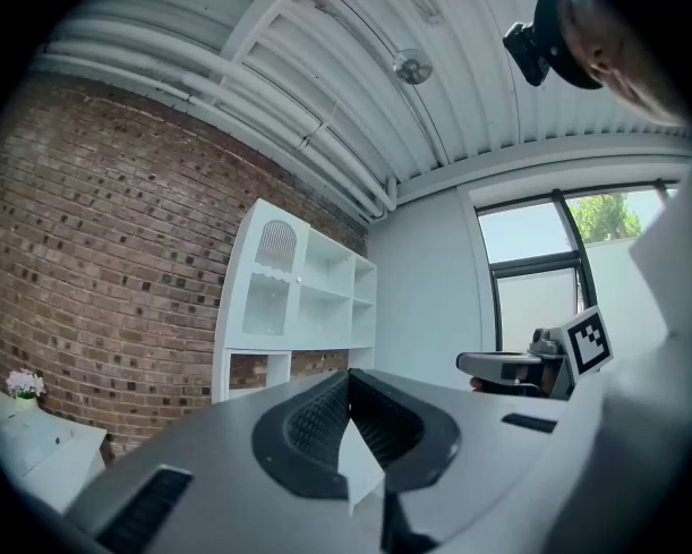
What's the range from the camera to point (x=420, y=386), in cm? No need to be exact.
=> 8 centimeters.
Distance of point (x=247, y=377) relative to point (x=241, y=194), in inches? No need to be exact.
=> 43 inches.
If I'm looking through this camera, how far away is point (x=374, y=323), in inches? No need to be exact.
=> 49 inches.
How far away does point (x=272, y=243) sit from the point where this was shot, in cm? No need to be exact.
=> 72 centimeters.
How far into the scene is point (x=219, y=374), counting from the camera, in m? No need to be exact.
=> 0.50 meters.
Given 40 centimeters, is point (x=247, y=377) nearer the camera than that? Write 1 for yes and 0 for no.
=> 0
